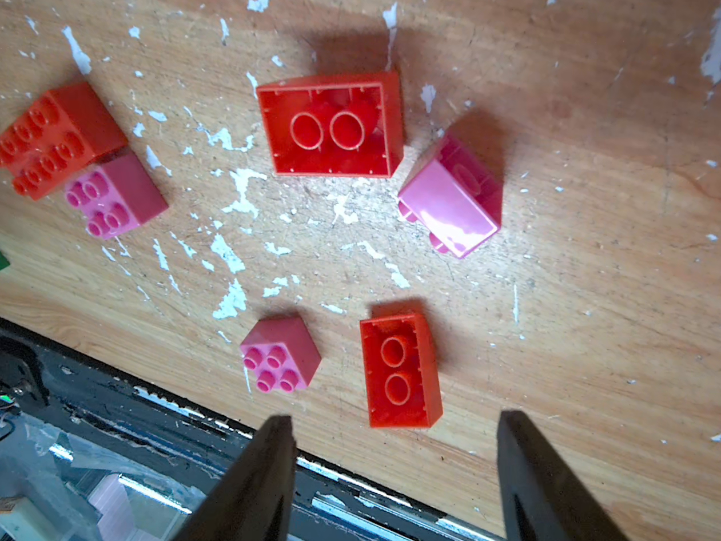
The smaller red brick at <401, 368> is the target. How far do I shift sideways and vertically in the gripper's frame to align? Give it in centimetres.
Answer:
It's 0.1 cm to the right and 6.2 cm down in the gripper's frame.
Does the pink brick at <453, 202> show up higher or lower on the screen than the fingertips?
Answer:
In the photo, the pink brick at <453, 202> appears higher than the fingertips.
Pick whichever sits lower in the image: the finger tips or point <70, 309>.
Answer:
The finger tips are lower in the image.
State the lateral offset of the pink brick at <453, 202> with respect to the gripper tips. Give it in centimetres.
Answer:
Best guess: 1.8 cm to the right.
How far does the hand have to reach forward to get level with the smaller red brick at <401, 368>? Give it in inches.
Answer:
Approximately 3.1 in.
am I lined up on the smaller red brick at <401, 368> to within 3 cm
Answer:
No.
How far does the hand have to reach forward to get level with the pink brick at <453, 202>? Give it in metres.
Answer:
That'd be 0.053 m.
